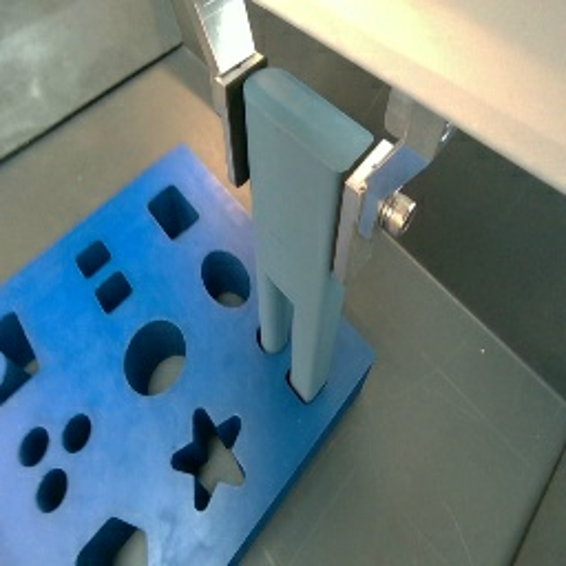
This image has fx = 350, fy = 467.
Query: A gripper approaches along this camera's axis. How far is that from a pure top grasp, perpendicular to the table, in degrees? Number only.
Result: 32
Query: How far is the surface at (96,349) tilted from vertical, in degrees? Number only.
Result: 90
